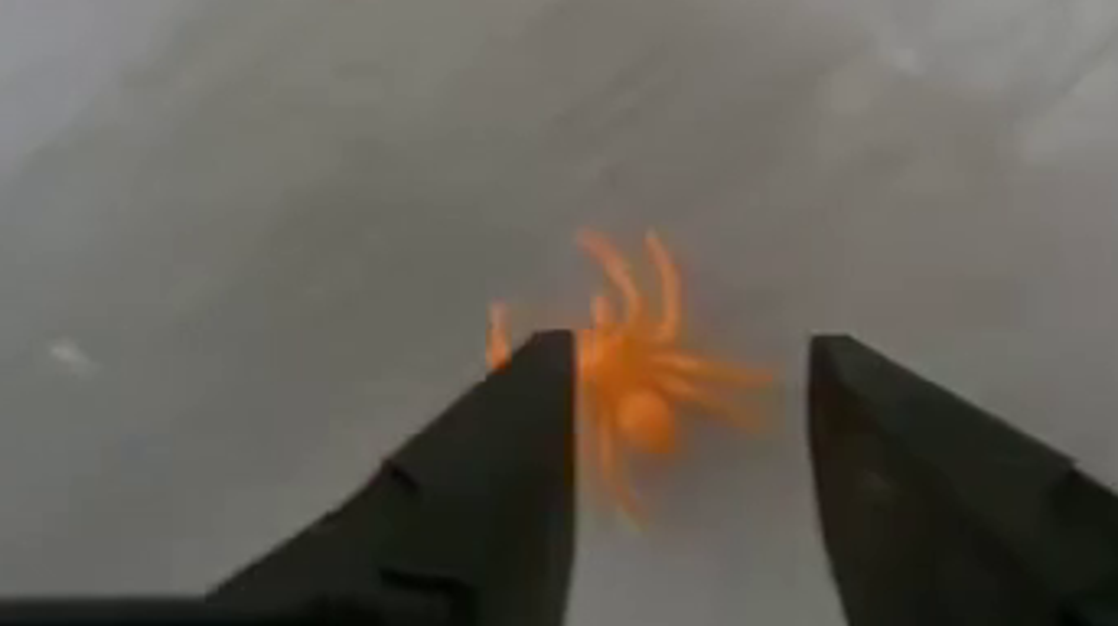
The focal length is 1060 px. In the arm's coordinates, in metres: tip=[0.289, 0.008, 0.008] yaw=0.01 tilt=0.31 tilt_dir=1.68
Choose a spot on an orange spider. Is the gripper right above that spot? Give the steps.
Orange spider: pixel (624, 383)
Going straight down, the gripper lands at: (690, 352)
Error right in the image ≈ -0.007 m
Error up in the image ≈ -0.004 m
Image right, in the arm's axes = (cos(yaw), sin(yaw)) = (cos(0.01), sin(0.01)) = (1.000, 0.010)
Image up, in the arm's axes = (-sin(yaw), cos(yaw)) = (-0.010, 1.000)
Move = error right · image right + error up · image up = -0.007 · (1.000, 0.010) + (-0.004) · (-0.010, 1.000) = (-0.007, -0.004) m
Goal = tip + move = (0.289, 0.008) + (-0.007, -0.004) = (0.282, 0.004) m
Distance to move = √((-0.007)² + (-0.004)²) = 0.008 m
Lined up (within 0.02 m)? 0.008 < 0.02, so yes
